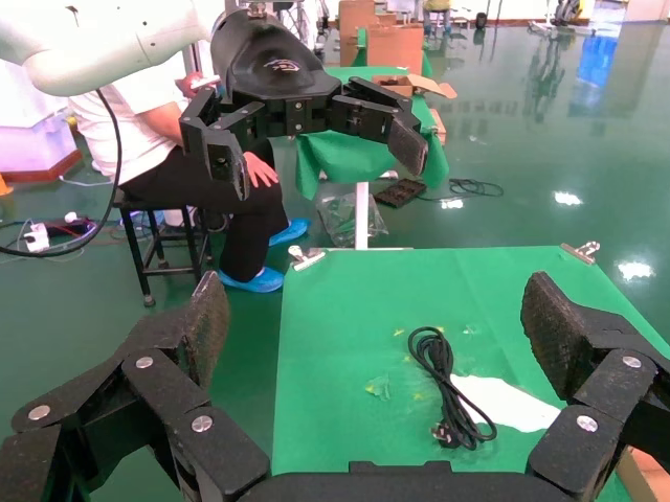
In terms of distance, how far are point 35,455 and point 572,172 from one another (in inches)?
128.05

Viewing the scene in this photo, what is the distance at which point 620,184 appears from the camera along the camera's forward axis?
2712mm

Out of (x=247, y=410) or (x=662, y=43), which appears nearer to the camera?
(x=247, y=410)

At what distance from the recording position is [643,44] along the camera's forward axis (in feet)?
18.646

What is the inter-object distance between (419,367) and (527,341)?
18.4cm

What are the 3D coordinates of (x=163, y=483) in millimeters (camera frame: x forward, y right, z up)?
(1283, -483, -659)

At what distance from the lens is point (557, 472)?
6.9 cm

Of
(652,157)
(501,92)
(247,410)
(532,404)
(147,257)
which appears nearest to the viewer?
(532,404)

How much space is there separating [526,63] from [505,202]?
324.6 centimetres

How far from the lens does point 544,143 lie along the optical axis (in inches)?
129.42

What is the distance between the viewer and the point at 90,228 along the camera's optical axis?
7.902ft

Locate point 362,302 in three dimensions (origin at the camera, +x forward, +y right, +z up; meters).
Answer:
(0.798, 0.049, -0.091)

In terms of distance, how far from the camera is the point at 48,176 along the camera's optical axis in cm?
292.1

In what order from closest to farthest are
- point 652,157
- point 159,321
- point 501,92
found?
point 159,321 → point 652,157 → point 501,92

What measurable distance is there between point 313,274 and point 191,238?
1.129 m

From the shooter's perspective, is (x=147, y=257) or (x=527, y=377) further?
(x=147, y=257)

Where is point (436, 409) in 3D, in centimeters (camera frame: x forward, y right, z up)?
(60.4, 13.5, -21.2)

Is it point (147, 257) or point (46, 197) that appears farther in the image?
point (46, 197)

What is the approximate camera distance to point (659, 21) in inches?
242.77

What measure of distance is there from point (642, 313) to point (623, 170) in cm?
146.4

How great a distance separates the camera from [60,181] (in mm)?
2937

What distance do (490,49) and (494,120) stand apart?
2.409 meters

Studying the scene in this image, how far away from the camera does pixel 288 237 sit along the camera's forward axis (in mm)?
2420
